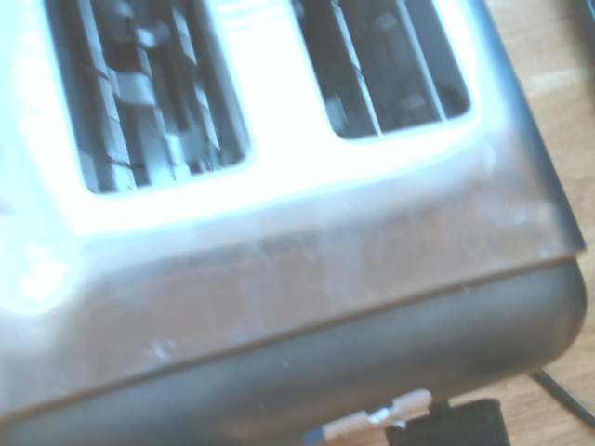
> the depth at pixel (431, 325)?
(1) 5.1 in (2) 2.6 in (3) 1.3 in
1
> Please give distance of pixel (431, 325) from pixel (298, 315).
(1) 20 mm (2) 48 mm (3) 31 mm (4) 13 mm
3
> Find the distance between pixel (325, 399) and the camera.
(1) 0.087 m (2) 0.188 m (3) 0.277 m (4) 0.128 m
4
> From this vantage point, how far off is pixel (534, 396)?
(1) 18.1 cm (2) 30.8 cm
2
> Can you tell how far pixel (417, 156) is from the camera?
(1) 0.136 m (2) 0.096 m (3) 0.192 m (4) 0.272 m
1
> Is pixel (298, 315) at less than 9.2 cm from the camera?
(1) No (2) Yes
1
